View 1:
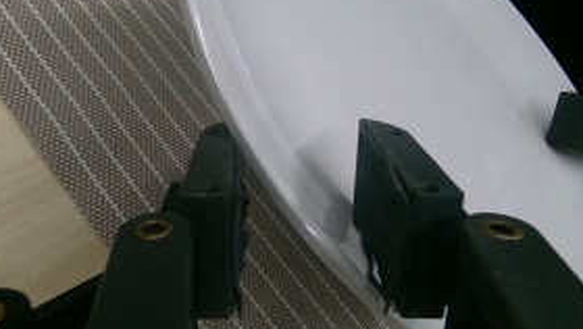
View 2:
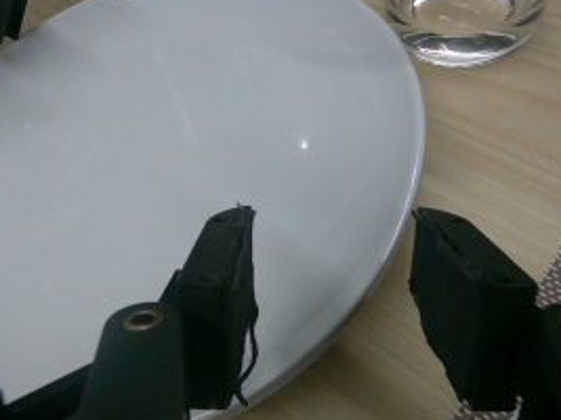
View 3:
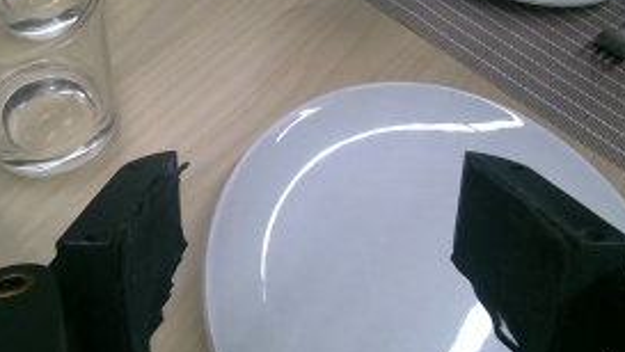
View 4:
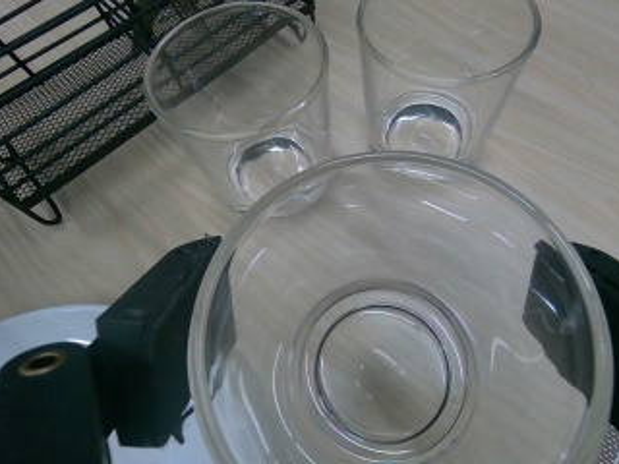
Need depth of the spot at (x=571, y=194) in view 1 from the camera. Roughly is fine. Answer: 20 cm
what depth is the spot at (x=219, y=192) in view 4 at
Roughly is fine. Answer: 22 cm
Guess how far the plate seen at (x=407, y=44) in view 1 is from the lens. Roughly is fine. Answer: 19 cm
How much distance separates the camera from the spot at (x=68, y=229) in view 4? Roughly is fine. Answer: 25 cm
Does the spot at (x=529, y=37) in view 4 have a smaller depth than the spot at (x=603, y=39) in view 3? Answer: yep
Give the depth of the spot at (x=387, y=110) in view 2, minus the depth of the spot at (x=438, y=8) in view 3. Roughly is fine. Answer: -18 cm
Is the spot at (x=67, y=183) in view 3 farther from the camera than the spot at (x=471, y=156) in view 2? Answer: yep
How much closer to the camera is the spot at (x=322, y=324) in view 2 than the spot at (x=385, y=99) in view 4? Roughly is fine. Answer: 8 cm
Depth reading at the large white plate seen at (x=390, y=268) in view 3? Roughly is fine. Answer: 23 cm
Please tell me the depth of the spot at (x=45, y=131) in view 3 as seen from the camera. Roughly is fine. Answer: 19 cm
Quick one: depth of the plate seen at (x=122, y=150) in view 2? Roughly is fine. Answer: 20 cm
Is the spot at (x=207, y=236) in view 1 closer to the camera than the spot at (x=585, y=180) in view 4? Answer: yep
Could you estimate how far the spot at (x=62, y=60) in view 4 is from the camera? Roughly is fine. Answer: 26 cm
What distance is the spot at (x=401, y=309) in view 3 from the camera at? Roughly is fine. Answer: 22 cm
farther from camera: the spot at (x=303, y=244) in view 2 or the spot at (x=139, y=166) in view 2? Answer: the spot at (x=139, y=166) in view 2
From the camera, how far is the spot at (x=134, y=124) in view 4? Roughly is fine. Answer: 23 cm
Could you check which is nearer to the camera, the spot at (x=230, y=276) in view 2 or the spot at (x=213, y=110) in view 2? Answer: the spot at (x=230, y=276) in view 2
